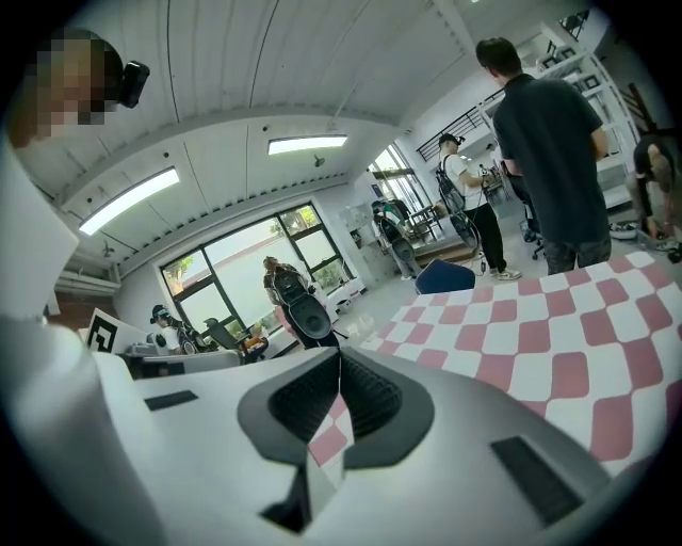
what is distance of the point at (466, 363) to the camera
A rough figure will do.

10 in

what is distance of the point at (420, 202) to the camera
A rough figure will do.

220 in

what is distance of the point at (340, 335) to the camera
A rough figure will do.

87 in

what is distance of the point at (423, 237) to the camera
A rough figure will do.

164 in

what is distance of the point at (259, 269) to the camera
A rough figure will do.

119 in

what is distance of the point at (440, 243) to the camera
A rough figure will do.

123 in

